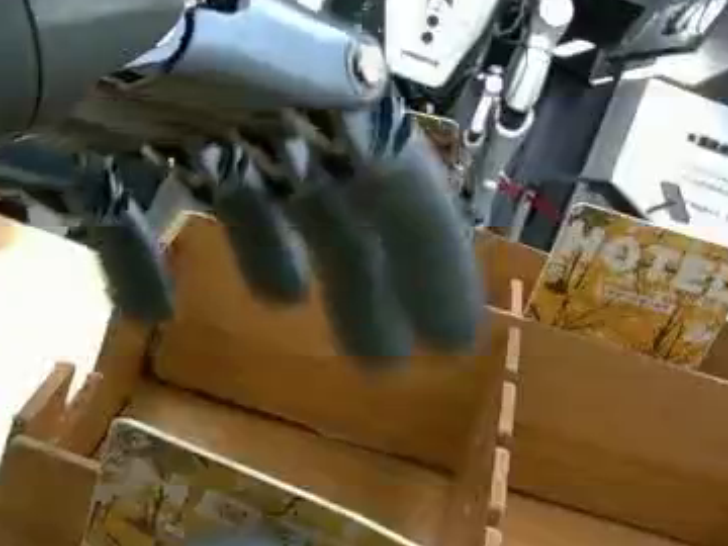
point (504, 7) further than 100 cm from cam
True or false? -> True
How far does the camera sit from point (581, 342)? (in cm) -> 24.8 cm
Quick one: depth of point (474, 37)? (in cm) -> 191.5 cm
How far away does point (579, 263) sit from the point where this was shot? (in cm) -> 23.9 cm
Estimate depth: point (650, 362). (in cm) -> 24.9 cm
